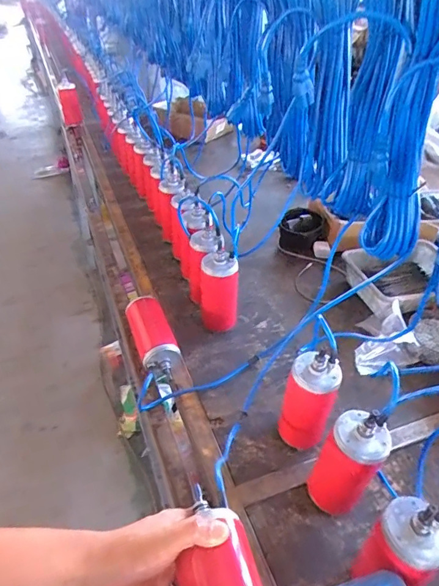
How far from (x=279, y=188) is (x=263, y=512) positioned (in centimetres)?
97.8

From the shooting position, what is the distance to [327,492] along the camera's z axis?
25.09 inches

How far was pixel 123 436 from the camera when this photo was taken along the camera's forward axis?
1574 mm

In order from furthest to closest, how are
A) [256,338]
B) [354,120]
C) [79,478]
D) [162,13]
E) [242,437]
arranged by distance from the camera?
[79,478] > [162,13] > [256,338] > [242,437] > [354,120]

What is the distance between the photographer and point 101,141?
1.61 meters

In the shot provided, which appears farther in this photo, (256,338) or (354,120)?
(256,338)

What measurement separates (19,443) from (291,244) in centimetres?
124.8

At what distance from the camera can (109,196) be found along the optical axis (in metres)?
1.36

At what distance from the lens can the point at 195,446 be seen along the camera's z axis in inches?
28.69

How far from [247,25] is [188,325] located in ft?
2.12

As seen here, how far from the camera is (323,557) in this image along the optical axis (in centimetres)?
61.3

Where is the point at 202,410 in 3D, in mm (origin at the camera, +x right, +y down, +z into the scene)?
(-32, 214, 787)

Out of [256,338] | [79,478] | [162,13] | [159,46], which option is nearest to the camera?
[256,338]

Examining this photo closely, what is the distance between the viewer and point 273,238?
3.905 feet

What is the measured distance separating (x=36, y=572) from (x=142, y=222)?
3.301 feet

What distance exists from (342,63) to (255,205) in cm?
70.5

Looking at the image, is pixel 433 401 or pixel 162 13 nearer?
pixel 433 401

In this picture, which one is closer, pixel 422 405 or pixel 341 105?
pixel 341 105

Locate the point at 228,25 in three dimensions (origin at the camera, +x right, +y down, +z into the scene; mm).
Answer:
(19, -538, 867)

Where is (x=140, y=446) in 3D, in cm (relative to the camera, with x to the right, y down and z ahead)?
(-28.5, 55.4, 154.6)

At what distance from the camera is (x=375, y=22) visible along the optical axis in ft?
1.79

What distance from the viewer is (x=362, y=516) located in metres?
0.65

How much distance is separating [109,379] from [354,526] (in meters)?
1.25
